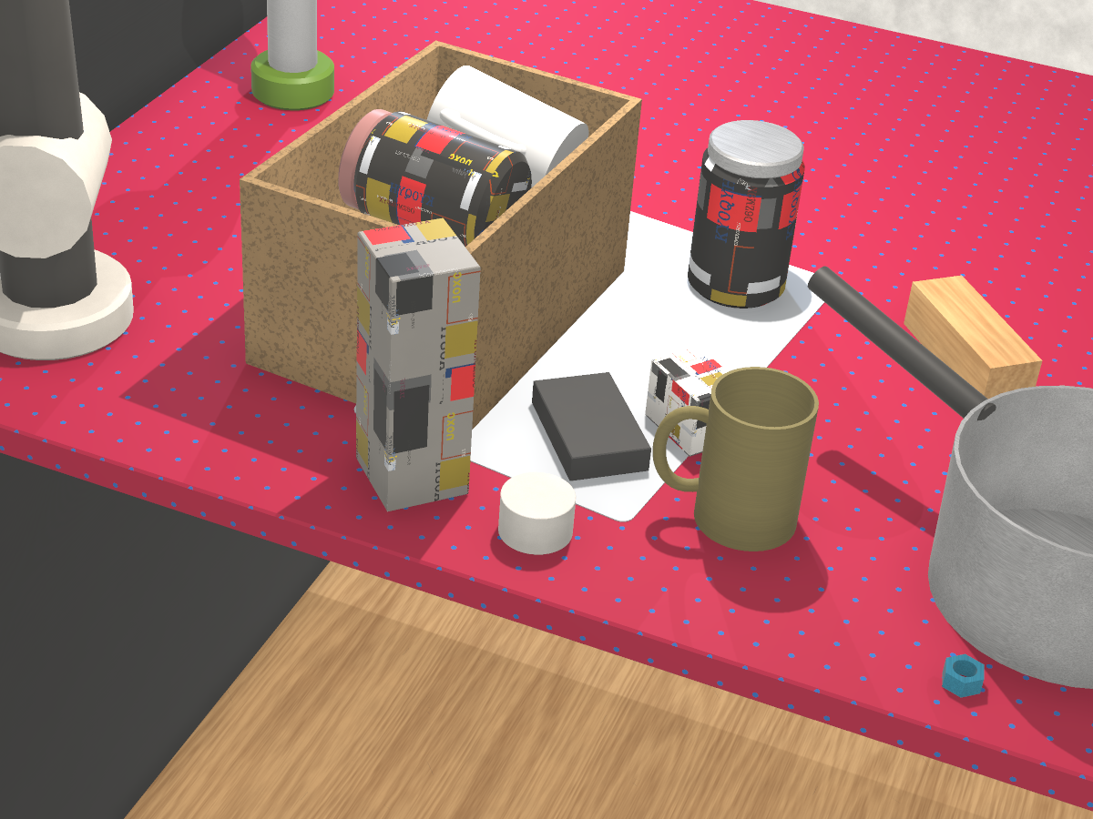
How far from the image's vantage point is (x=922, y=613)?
52.60 inches

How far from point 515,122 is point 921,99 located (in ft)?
2.13

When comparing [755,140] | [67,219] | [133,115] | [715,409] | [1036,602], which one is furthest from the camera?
[133,115]

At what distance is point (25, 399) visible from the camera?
4.832 feet

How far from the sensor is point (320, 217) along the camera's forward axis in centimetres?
141.3

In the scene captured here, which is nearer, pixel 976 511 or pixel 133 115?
pixel 976 511

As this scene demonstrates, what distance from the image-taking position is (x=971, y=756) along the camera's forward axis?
1.25m

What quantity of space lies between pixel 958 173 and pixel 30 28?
36.87 inches

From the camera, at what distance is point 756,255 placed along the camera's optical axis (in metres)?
1.61

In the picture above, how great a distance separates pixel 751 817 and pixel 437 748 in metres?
0.41

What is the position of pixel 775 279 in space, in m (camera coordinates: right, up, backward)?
(0.199, 0.113, -1.636)

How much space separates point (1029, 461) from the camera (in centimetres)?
141.0

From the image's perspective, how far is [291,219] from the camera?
1427 mm

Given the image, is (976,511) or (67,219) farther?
(67,219)

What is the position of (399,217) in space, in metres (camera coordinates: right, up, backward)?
(-0.115, 0.151, -1.478)

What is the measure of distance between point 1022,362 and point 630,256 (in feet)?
1.22

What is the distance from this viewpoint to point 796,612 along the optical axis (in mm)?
1328

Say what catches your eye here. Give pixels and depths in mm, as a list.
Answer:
- jar (429,174): 1453 mm
- box (415,361): 1318 mm
